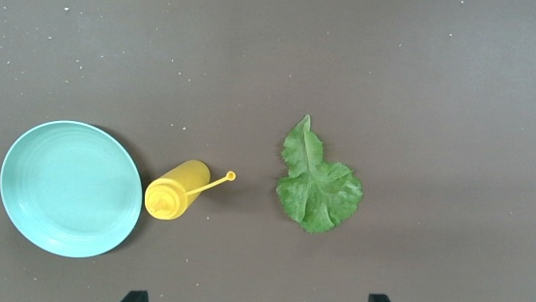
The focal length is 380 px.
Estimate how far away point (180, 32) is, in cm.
51.4
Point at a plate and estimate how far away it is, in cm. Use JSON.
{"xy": [70, 181], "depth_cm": 54.1}
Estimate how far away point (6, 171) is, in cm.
51.8
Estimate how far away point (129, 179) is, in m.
0.535
